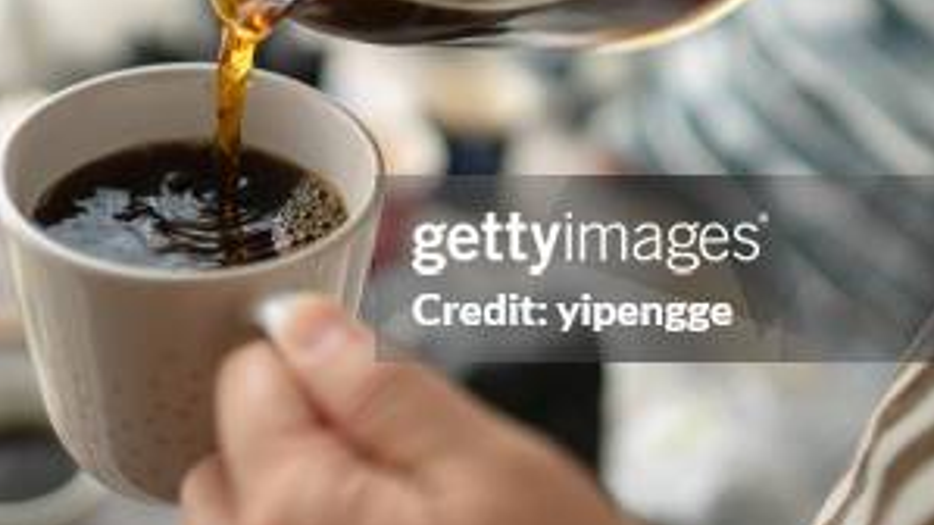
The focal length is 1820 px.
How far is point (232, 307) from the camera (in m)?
0.427
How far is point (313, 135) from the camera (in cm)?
47.1
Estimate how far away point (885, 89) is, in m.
0.952
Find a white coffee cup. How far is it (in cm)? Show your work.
Location: (163, 314)
Opposite edges: (73, 454), (260, 70)
Size in pixels = √((260 − 73)² + (454 − 70)²) = 427 px
Actual size ≈ 10.5 cm
Depth = focal length × actual size / size in pixels = 1820 × 10.5 / 427 = 44.8 cm
